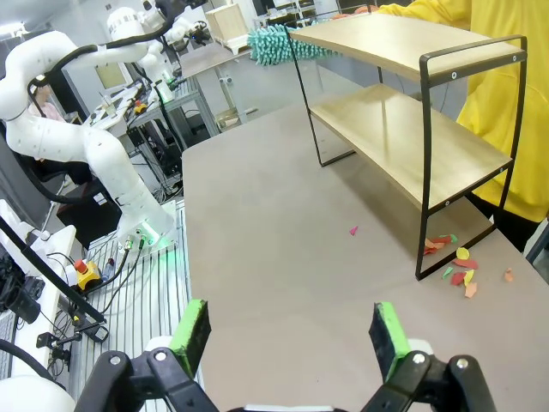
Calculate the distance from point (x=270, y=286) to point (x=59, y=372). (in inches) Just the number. 30.3
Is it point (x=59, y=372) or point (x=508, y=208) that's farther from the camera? point (x=59, y=372)
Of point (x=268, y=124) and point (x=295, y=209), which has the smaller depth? point (x=295, y=209)
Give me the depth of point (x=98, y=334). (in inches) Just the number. 32.0
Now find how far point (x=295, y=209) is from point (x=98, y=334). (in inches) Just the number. 27.6
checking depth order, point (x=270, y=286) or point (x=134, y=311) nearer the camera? point (x=270, y=286)
